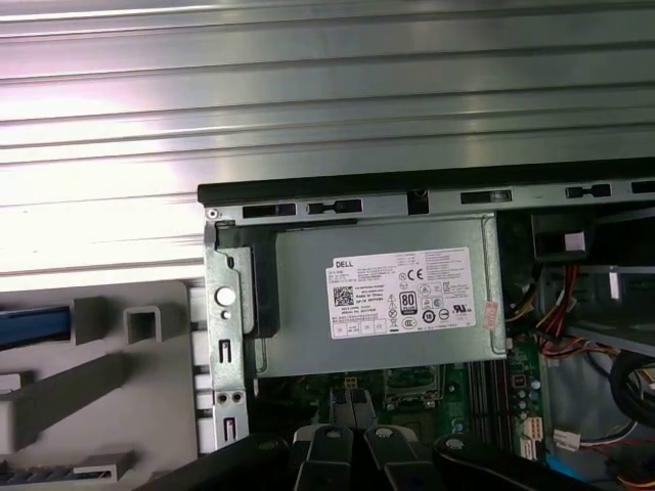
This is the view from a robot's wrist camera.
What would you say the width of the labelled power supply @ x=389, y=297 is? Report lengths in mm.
The labelled power supply @ x=389, y=297: about 91 mm.

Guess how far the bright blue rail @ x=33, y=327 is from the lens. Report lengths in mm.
Somewhere near 288 mm.

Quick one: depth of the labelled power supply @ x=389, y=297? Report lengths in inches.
Around 8.5 in.

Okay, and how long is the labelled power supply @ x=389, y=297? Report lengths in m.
0.137 m or so.

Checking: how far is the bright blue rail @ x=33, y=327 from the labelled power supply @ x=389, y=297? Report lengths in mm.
About 257 mm, straight-line.

